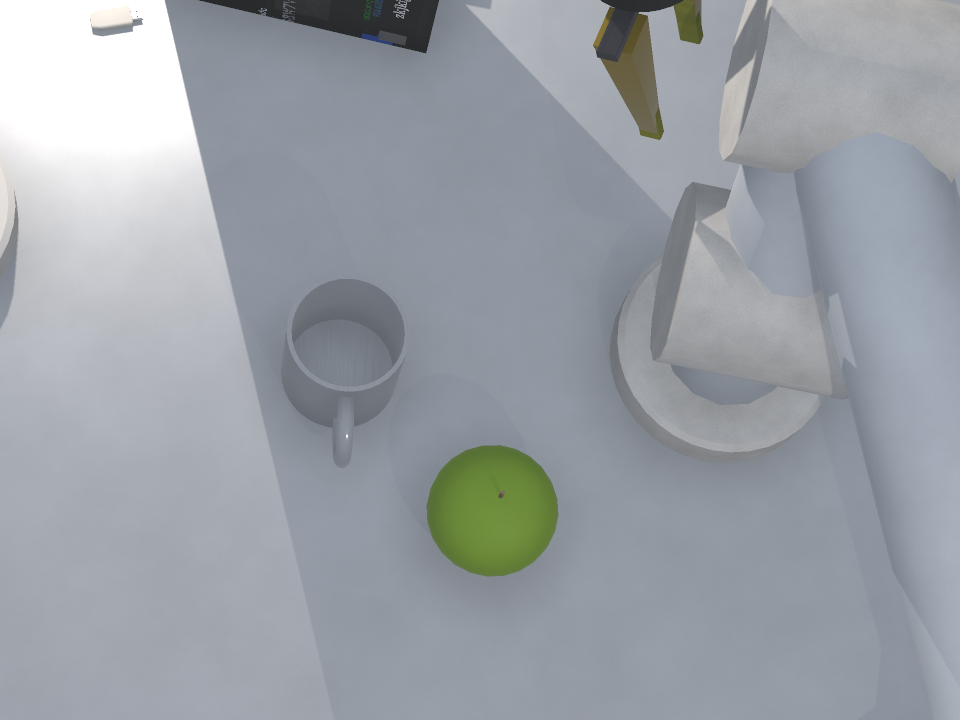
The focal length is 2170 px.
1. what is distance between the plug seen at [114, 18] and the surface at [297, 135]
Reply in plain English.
Around 0.14 m.
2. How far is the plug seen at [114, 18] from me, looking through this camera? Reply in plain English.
Somewhere near 1.44 m.
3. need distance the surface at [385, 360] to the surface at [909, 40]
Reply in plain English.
Roughly 0.42 m in a straight line.
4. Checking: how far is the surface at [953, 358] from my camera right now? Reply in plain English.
The surface at [953, 358] sits about 1.14 m away.
